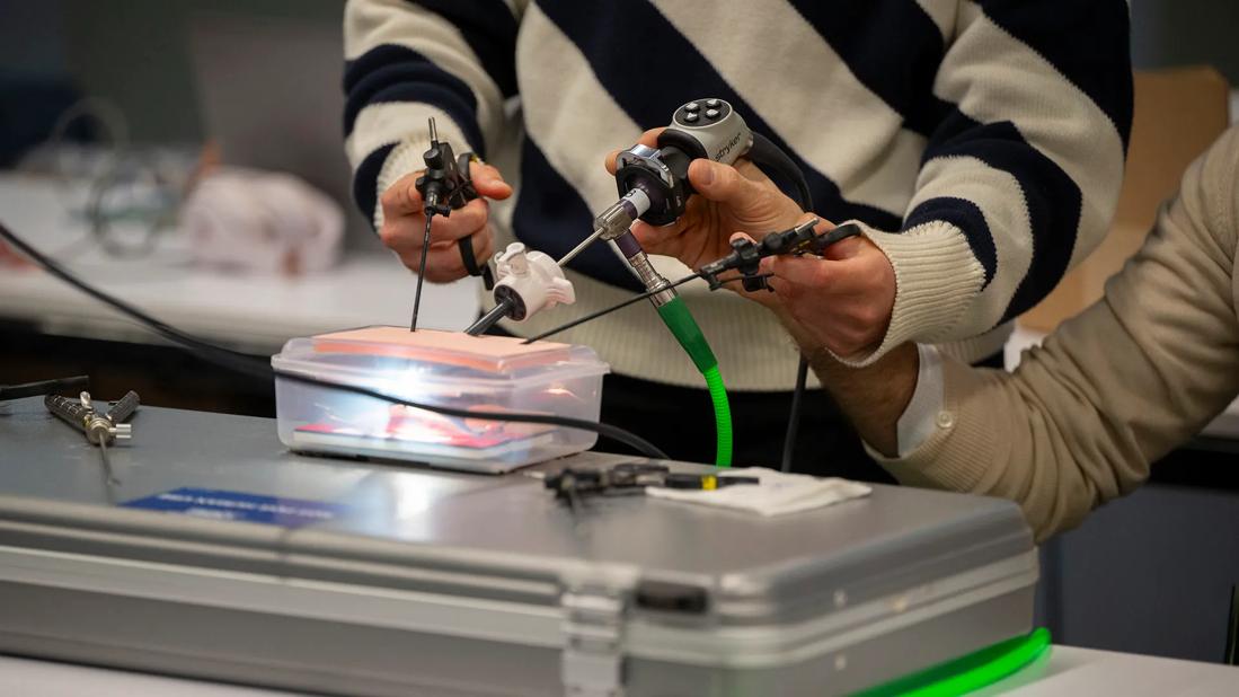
Is the knitted cuff located at x=923, y=284 or is the surface at x=725, y=510 the farther one from the camera? Answer: knitted cuff located at x=923, y=284
How far does the green fiber optic light cable located at x=706, y=369 lie from the point of view of this shot, in meters? Number only. Answer: 1.65
Based on this photo, what's the distance between the clear plastic container located at x=437, y=385 and the surface at x=1093, y=106, in meters? Number only. Answer: 0.59
